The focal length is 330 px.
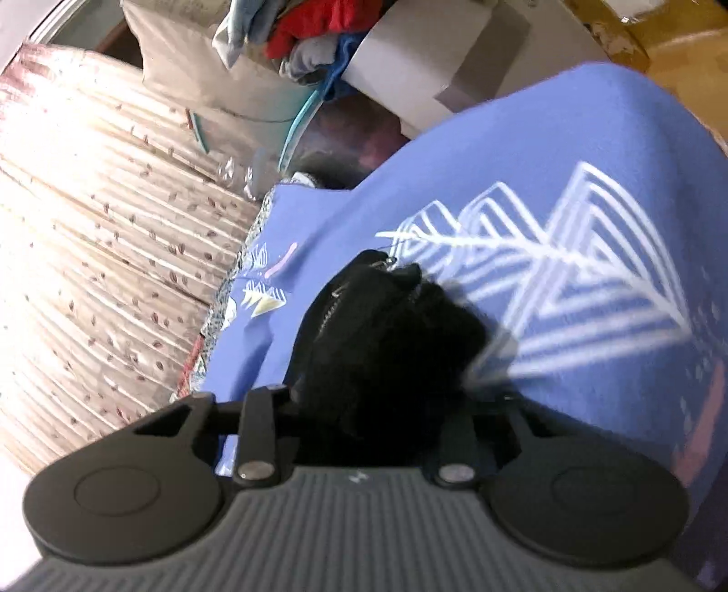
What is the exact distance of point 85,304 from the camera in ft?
3.49

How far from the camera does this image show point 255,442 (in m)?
0.06

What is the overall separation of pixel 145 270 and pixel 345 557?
145.6cm

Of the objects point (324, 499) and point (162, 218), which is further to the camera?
point (162, 218)

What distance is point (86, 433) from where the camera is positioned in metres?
0.99

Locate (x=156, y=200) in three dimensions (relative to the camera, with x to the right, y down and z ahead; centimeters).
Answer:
(-86.2, -44.7, 120.6)

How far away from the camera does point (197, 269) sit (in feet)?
4.23

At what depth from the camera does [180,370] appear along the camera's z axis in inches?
48.94

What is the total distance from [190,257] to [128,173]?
0.52m

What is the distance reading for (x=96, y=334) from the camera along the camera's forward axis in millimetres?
1076

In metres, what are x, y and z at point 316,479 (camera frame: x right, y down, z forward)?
(-0.007, 0.033, 0.055)

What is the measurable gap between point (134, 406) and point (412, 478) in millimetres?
1485

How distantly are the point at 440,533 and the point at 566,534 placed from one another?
0.02 meters

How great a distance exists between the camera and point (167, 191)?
1225mm

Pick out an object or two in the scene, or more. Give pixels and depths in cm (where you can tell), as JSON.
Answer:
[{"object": "pants", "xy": [382, 337]}, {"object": "curtain", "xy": [100, 237], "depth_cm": 109.8}]

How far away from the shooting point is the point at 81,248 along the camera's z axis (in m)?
1.06

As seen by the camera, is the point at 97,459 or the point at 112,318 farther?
the point at 112,318

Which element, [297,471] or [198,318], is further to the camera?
[198,318]
